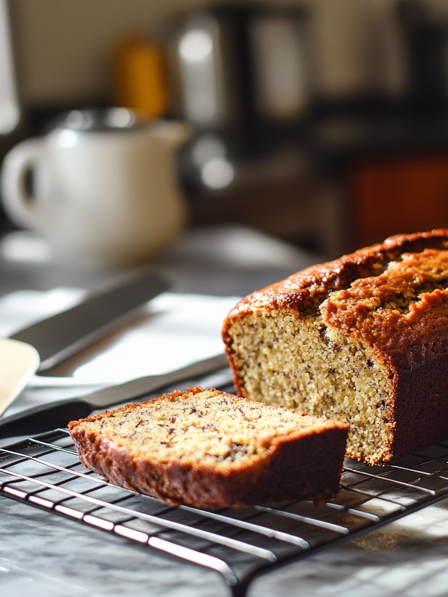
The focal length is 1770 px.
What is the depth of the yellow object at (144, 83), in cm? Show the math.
Opposite edges: (141, 40), (141, 115)
Actual size parallel to the image plane ≈ 8.7 cm
Apparent size = 115 - 40 = 75 px
Distance from the camera = focal length · actual size / apparent size = 1770 · 8.7 / 75 = 205.3 cm
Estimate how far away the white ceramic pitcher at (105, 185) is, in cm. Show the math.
Opposite edges: (0, 194), (183, 196)
Actual size parallel to the image plane ≈ 16.0 cm
Apparent size = √((183 - 0)² + (196 - 194)²) = 183 px
Distance from the camera = focal length · actual size / apparent size = 1770 · 16.0 / 183 = 154.8 cm
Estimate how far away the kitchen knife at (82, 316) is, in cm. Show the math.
Opposite edges: (36, 349), (167, 279)
Actual size parallel to the image plane ≈ 11.5 cm
Apparent size = √((167 - 36)² + (349 - 279)²) = 149 px
Distance from the camera = focal length · actual size / apparent size = 1770 · 11.5 / 149 = 136.6 cm
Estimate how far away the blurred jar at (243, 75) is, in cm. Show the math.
Opposite edges: (175, 67), (310, 67)
Actual size parallel to the image plane ≈ 15.7 cm
Apparent size = 310 - 175 = 135 px
Distance from the camera = focal length · actual size / apparent size = 1770 · 15.7 / 135 = 205.8 cm
